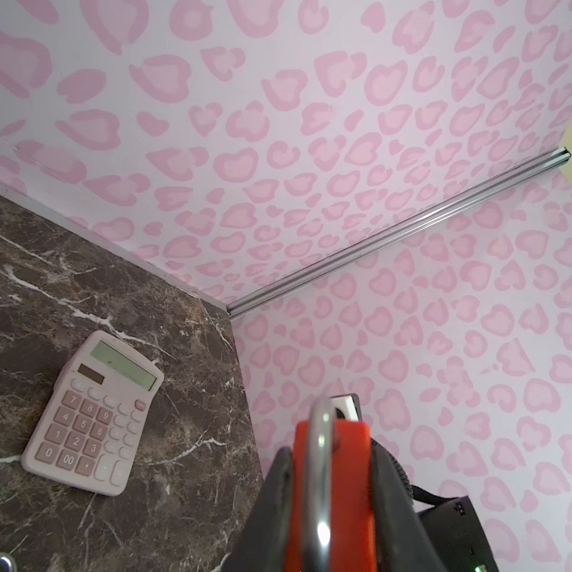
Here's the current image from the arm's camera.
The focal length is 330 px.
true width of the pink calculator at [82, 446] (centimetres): 11.1
